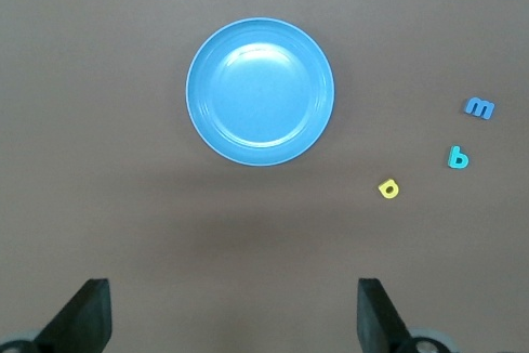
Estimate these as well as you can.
please estimate depth for the blue plate seen at <260, 81> -> About 57.3 cm.
I'm trying to aim at the blue plate seen at <260, 81> — tell me the sideways and up/down shift. -> Right by 0.7 cm; up by 9.1 cm.
